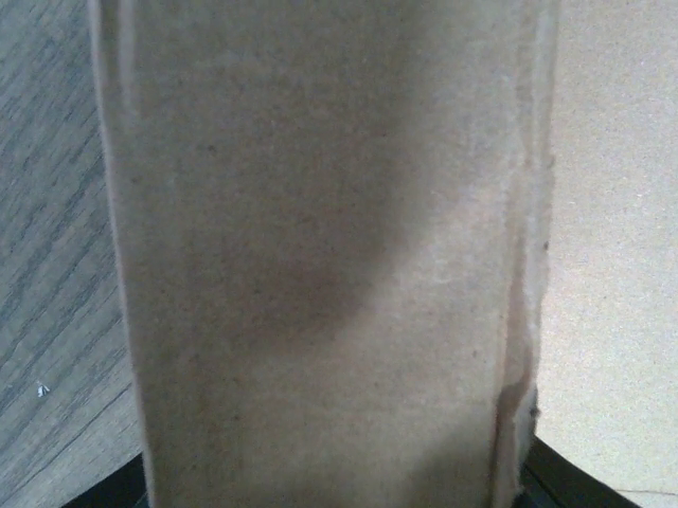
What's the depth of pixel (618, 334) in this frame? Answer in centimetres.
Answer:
~12.9 centimetres.
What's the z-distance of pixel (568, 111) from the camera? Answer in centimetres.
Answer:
~11.8 centimetres.
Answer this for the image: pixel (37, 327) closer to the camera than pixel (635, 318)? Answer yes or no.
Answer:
No.
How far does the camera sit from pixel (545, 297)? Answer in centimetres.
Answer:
~12.9 centimetres.
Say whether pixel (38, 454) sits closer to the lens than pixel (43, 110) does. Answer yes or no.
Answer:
No.
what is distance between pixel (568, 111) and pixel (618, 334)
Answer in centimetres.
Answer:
~7.1 centimetres.
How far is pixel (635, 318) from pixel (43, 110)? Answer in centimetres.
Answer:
~20.2 centimetres.
